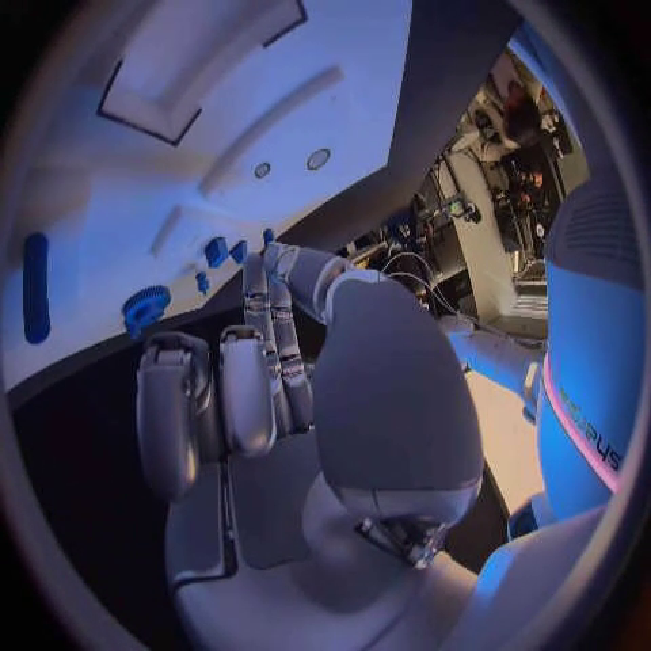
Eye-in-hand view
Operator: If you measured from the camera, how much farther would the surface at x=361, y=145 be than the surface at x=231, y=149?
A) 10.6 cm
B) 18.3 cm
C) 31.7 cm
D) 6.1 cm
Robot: D)
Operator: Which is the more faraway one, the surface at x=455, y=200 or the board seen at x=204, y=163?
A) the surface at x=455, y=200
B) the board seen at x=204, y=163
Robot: A)
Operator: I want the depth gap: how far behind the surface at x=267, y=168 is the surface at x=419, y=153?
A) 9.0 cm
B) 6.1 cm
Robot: A)
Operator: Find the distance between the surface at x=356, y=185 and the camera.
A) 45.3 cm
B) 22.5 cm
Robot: B)
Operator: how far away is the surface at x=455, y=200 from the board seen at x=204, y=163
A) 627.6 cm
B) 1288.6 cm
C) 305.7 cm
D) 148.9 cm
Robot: D)
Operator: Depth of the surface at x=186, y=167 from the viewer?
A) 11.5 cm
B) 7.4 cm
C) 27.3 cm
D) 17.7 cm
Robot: B)
